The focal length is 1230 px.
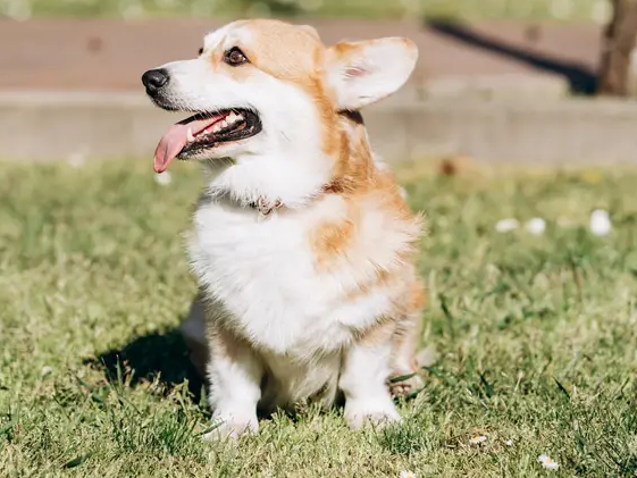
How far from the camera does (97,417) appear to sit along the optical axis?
3.57 meters

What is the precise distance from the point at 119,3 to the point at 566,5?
3886 mm

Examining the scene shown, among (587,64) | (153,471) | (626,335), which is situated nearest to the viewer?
(153,471)

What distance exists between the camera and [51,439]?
3.43 m

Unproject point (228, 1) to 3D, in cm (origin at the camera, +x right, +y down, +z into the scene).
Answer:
(-78, -205, 1060)

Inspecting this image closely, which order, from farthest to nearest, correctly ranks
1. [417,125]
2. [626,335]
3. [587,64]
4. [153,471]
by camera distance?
[587,64]
[417,125]
[626,335]
[153,471]

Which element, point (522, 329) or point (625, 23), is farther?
point (625, 23)

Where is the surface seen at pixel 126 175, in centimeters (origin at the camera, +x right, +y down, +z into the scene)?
(-99, -33, 634)

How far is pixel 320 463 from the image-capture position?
132 inches

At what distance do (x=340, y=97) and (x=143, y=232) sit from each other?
2.20 metres

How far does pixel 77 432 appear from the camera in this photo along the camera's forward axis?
3477 millimetres

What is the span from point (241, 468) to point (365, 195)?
2.70 ft

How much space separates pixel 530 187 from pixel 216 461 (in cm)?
338

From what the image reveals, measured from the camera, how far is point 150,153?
6693 millimetres

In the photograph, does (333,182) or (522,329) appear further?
(522,329)

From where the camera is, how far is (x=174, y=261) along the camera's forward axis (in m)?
5.07

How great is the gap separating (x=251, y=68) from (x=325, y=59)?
21 cm

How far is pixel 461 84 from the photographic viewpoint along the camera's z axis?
23.8 feet

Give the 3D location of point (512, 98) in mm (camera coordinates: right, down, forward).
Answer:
(1129, -820, 7180)

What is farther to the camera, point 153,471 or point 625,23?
point 625,23

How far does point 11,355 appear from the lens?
404 cm

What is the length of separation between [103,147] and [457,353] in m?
3.15

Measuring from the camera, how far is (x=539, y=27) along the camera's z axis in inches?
367
